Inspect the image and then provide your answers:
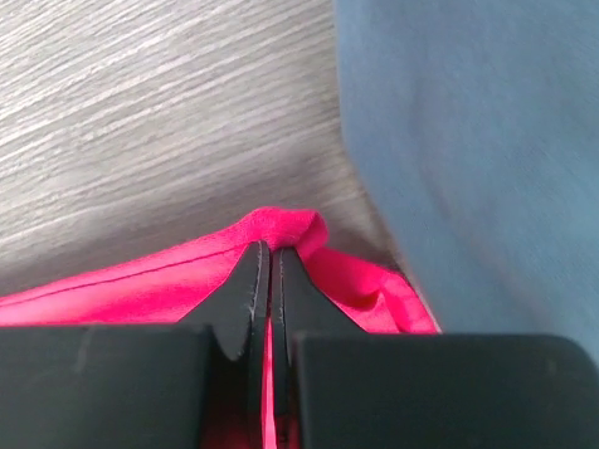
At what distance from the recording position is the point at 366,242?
0.202 m

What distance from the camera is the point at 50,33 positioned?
0.209 m

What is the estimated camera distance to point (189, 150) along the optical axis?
0.209 metres

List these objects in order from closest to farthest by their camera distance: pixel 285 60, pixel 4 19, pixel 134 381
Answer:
1. pixel 134 381
2. pixel 285 60
3. pixel 4 19

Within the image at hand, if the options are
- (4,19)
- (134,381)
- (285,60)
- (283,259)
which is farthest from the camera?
(4,19)

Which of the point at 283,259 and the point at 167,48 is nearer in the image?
the point at 283,259

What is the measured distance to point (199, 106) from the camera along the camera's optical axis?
0.203 m

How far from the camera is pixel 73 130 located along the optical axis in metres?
0.218

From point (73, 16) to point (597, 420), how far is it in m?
0.233

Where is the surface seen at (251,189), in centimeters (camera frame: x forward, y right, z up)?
(20.7, -2.0, 1.5)

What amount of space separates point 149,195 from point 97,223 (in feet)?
0.101

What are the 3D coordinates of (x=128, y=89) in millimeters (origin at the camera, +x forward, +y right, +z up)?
(208, -74, 59)

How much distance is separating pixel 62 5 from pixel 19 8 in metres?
0.022

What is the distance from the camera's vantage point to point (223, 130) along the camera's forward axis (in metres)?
0.204

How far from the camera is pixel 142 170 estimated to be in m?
0.215

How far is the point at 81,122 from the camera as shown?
0.709 feet

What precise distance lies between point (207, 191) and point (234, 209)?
14 millimetres

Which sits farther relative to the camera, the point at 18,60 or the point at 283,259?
the point at 18,60

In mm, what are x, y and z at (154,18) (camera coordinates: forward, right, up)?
(199, -61, 86)

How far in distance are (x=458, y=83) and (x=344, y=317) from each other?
50mm

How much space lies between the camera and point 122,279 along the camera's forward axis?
217 mm

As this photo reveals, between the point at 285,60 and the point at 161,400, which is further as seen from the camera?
the point at 285,60

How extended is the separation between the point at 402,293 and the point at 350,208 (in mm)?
39
